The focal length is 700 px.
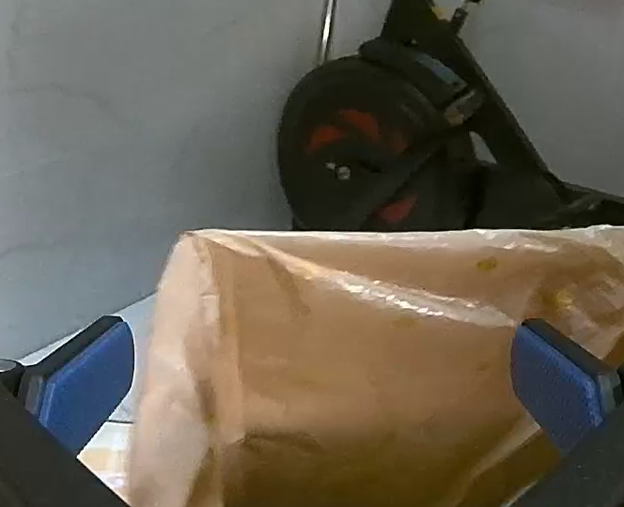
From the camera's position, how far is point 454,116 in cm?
124.0

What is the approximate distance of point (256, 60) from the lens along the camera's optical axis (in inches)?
58.77

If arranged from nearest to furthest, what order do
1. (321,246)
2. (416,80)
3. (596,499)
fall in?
1. (596,499)
2. (321,246)
3. (416,80)

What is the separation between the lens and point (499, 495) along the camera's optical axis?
0.391m

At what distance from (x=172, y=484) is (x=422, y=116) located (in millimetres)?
1165

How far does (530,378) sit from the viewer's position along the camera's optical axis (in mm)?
127

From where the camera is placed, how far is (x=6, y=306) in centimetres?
118.2

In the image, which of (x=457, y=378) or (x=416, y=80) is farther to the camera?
(x=416, y=80)

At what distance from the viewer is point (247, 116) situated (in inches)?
60.20

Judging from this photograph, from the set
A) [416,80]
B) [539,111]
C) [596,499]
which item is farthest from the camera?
[539,111]

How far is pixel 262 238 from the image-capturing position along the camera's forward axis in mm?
315

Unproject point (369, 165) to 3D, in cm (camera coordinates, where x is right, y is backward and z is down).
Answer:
(11.6, -139.8, -17.5)

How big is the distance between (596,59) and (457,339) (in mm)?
1175

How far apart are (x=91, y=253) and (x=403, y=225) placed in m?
0.619

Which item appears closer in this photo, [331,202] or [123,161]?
[123,161]

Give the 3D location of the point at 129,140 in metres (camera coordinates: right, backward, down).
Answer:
(-0.347, -1.288, -0.209)

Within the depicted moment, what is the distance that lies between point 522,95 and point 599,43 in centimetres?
21.0

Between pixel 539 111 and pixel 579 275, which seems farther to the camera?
pixel 539 111

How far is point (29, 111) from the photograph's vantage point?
1086 mm

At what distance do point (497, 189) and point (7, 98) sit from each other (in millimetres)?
882

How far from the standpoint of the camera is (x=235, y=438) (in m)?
0.347

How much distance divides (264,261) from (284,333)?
3.9 centimetres

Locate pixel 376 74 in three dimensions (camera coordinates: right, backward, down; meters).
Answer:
(0.124, -1.317, -0.342)
